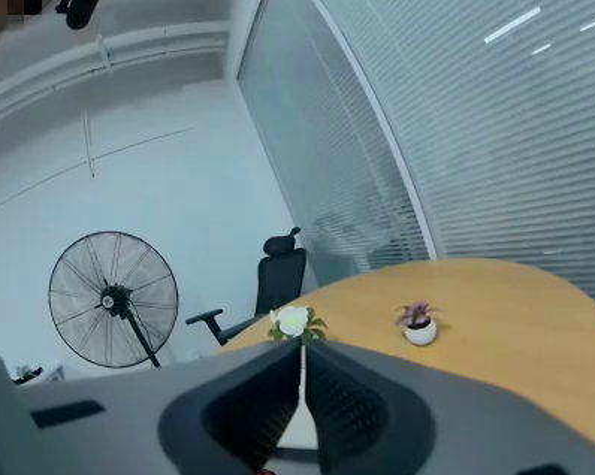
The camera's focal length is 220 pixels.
the surface at [210, 50] behind the surface at [462, 348] (depth) (m) ... 1.2
deeper of the surface at [245, 199] and the surface at [395, 69] ... surface at [245, 199]
farther from viewpoint the surface at [341, 263] vs the surface at [244, 175] ... surface at [244, 175]
3D distance between the surface at [462, 348] and the surface at [245, 199] (m) ... 1.7
